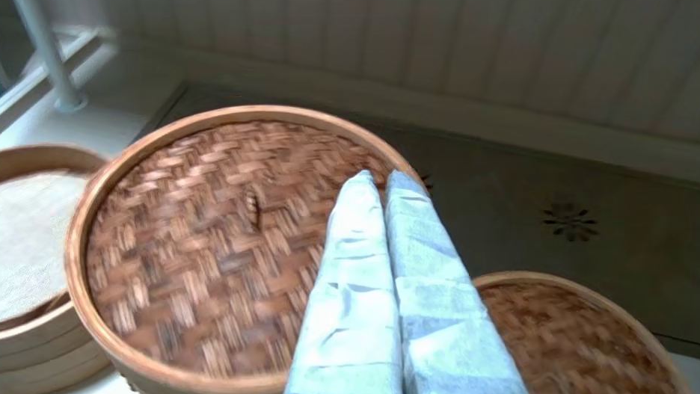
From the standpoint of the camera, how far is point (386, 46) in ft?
2.398

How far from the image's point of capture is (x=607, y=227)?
0.696 meters

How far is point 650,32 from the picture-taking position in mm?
603

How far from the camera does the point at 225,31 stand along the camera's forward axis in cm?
80.2

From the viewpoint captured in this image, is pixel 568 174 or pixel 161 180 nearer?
pixel 161 180

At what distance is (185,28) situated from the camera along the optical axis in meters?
0.824

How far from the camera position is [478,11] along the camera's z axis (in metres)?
0.652

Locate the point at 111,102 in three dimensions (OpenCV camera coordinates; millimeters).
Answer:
(-412, -163, 828)

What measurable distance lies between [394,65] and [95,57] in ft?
1.922

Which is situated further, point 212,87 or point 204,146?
point 212,87

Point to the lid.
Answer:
(595,371)

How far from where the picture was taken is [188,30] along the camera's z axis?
0.824m

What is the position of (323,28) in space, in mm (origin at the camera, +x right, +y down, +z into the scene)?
(-40, -257, 740)

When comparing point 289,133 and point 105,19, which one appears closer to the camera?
point 289,133

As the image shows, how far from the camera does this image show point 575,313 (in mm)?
451

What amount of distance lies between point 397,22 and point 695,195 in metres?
0.519

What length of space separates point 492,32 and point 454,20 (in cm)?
5.5

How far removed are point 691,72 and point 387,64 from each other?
40.3 cm
